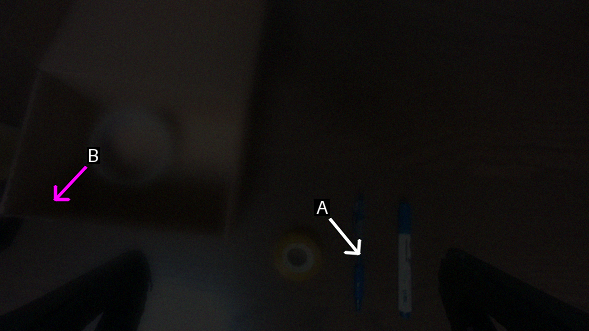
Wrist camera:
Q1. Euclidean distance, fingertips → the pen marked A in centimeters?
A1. Approximately 30.0 centimeters

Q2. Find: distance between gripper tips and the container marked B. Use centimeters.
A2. Approximately 33.1 centimeters

